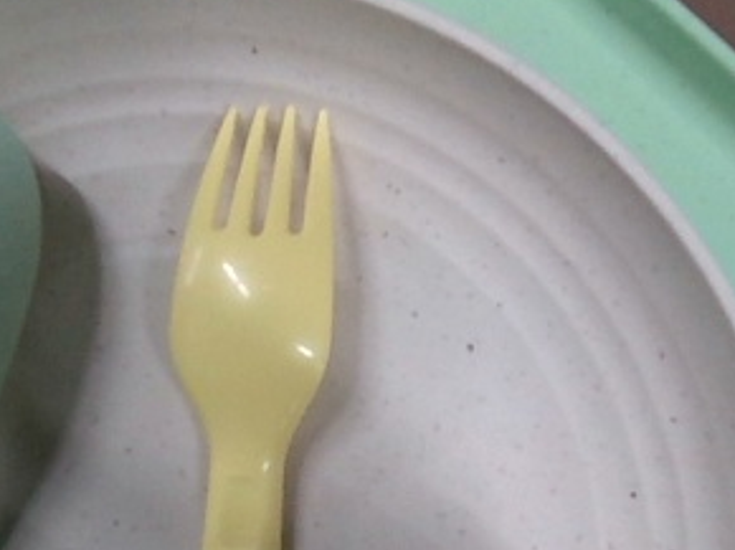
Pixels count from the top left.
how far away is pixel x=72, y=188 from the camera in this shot 16.4 cm
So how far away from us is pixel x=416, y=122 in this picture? 15.9 cm
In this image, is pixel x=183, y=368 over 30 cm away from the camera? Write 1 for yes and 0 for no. 0
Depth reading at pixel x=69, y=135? 16.2 cm
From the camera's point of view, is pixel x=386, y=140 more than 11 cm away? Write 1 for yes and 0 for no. 1
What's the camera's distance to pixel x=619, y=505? 16.2 cm
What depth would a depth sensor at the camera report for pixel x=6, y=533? 15.9 cm
